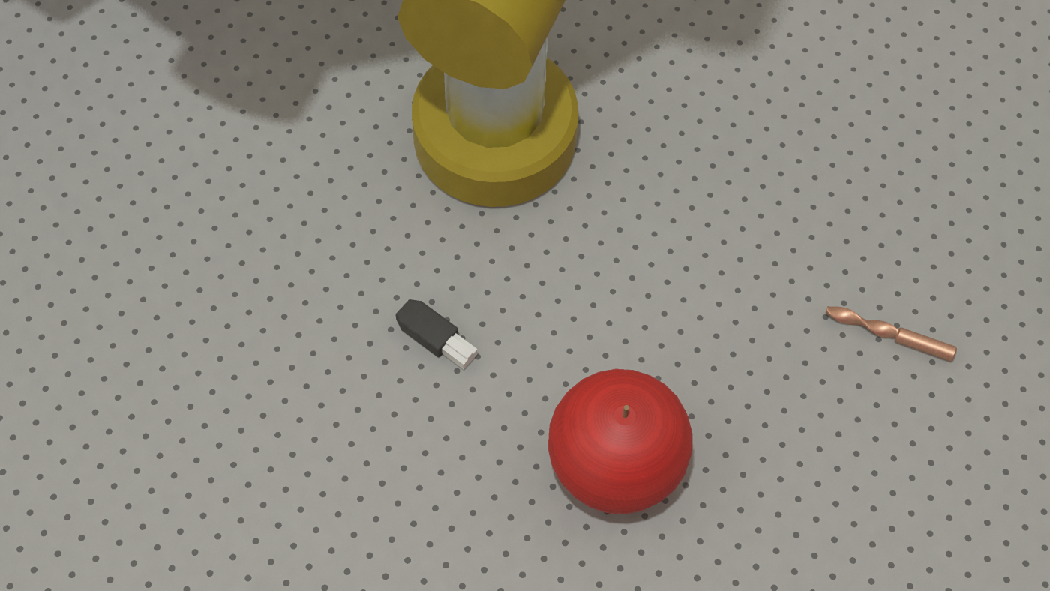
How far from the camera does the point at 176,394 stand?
0.861 m

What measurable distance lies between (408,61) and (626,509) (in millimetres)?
313

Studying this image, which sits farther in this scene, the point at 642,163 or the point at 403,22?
the point at 642,163

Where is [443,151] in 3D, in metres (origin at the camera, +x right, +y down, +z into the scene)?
(-0.044, -0.079, 0.890)

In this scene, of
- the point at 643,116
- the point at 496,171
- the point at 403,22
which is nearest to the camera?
the point at 403,22

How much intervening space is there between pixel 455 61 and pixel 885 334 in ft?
0.907

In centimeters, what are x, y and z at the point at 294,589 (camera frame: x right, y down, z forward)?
(-11.5, 14.7, 81.5)

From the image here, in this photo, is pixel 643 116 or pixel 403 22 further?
pixel 643 116

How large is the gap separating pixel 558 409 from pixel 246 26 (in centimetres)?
32.4

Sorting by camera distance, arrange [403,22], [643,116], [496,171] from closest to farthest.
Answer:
[403,22]
[496,171]
[643,116]

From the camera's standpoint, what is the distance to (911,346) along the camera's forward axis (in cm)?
87.6

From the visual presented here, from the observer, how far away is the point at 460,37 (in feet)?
2.584

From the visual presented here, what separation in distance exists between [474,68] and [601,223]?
14.5 centimetres

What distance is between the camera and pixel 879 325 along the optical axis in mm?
880

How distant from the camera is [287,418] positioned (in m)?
0.856

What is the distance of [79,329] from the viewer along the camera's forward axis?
87.7 cm

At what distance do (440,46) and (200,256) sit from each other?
19.6cm

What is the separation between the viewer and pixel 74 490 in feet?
2.742

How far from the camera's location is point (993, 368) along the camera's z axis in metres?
0.876

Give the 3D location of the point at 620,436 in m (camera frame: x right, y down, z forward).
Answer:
(0.046, 0.068, 0.784)

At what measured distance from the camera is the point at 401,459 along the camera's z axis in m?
0.847

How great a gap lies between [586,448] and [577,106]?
8.56 inches
